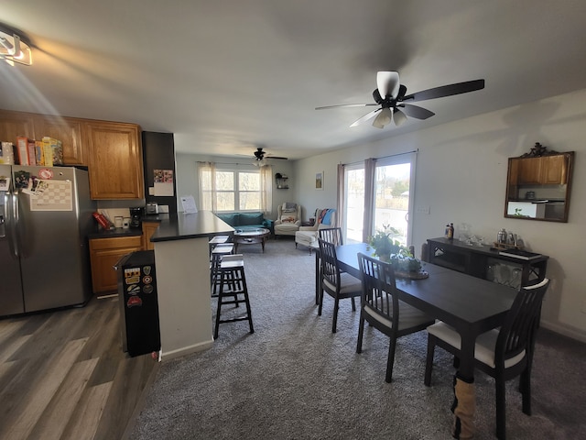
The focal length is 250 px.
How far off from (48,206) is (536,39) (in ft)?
14.4

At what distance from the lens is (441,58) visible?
175 cm

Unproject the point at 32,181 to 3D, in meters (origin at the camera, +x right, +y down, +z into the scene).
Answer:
(-2.71, -0.39, 2.56)

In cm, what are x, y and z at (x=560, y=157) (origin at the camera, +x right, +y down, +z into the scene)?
(260, -61, 239)

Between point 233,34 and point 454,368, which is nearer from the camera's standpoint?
point 233,34

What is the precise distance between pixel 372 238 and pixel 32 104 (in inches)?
152

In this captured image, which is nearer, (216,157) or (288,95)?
(288,95)

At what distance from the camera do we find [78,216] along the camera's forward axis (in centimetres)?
284

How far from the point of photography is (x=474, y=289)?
1777mm

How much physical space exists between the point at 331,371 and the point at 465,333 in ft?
3.30

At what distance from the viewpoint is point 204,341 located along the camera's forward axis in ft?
7.12

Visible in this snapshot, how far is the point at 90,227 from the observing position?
3.19 meters

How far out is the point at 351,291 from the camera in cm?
246

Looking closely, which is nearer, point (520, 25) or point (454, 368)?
point (520, 25)

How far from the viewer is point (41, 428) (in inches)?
56.9

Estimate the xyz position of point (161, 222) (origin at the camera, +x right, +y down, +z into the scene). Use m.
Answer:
(-1.62, 0.03, 3.04)

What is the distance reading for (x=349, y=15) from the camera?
1348mm

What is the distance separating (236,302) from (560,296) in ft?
10.5

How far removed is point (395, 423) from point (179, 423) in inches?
51.1

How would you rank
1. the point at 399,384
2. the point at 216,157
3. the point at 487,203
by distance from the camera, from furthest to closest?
1. the point at 216,157
2. the point at 487,203
3. the point at 399,384

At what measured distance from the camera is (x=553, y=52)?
1672 mm

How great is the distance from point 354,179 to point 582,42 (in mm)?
3970

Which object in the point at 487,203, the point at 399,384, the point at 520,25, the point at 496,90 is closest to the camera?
the point at 520,25
